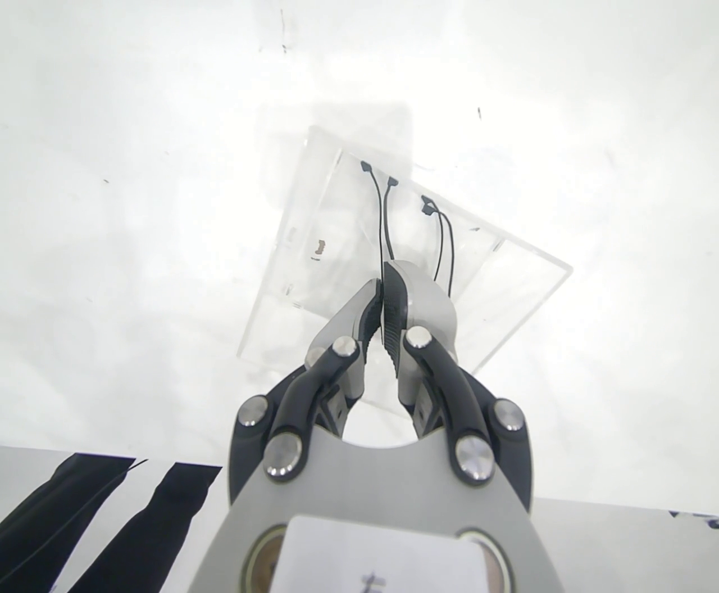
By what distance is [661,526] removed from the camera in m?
1.27

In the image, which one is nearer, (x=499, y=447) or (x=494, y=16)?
(x=499, y=447)

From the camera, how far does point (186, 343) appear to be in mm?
152

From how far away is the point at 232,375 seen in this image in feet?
0.53

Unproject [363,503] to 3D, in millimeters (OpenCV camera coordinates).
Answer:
(-4, 45, 50)

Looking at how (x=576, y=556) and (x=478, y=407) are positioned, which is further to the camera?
(x=576, y=556)

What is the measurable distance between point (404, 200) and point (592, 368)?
154 mm

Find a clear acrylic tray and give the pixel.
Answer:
(506, 293)

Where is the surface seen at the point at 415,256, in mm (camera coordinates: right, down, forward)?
(17, -10, 123)

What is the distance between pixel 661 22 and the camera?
0.274 ft

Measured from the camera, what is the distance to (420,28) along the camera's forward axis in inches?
3.41

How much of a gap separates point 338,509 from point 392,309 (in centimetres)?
7.1

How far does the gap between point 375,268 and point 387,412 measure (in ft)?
0.36

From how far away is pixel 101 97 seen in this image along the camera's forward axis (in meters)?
0.10

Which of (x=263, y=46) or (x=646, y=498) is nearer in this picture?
(x=263, y=46)

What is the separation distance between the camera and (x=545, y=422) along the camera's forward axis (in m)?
0.17

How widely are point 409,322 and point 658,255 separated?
0.417 feet

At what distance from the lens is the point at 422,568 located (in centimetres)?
4.2
